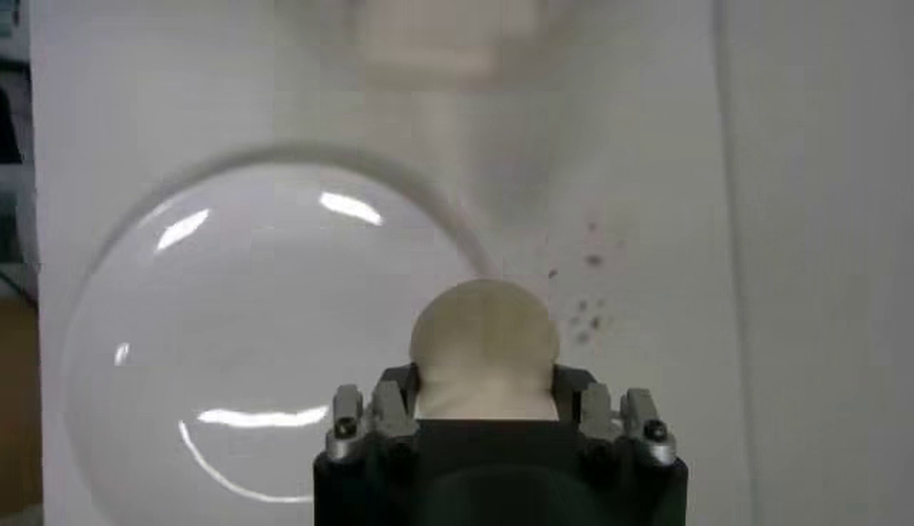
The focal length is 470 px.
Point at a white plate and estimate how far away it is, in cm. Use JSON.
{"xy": [259, 290], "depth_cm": 37.5}
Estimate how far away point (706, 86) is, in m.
0.461
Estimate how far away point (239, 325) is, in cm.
37.2
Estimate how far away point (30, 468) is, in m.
0.965
